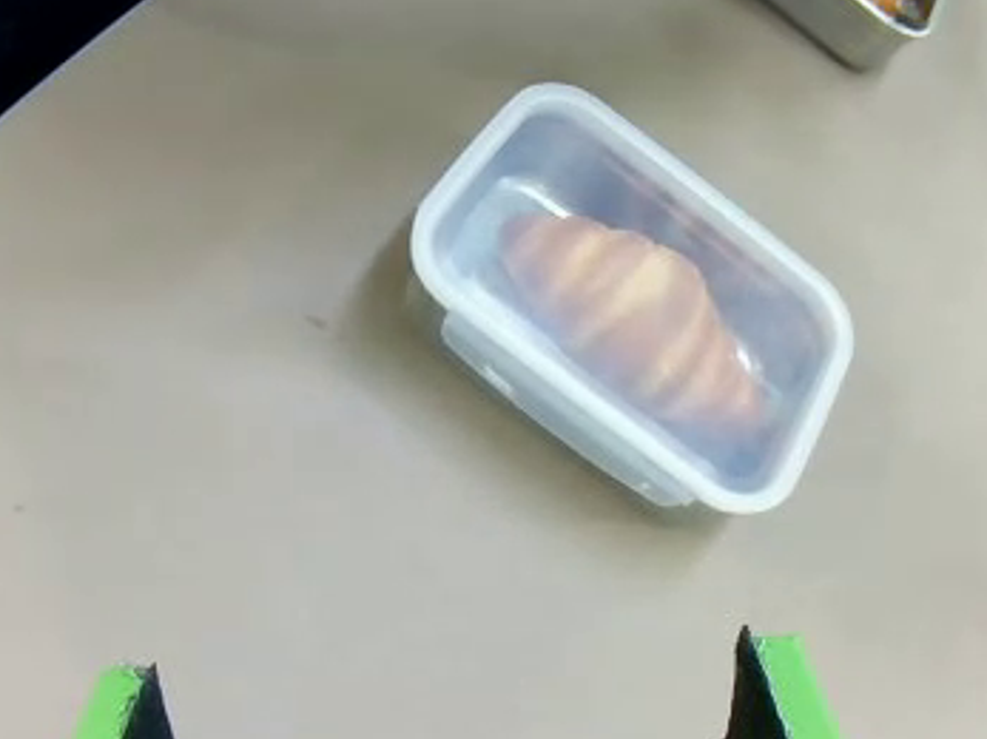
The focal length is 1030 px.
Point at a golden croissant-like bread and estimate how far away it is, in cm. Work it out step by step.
Location: (630, 308)
Edges: (508, 225), (761, 399)
Apparent span = √((761 - 508)² + (399 - 225)²) = 307 px
Actual span ≈ 13.9 cm
Depth = focal length × actual span / apparent span = 1030 × 13.9 / 307 = 46.6 cm
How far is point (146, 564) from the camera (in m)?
0.38
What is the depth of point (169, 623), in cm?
37.5
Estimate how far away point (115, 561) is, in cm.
37.8
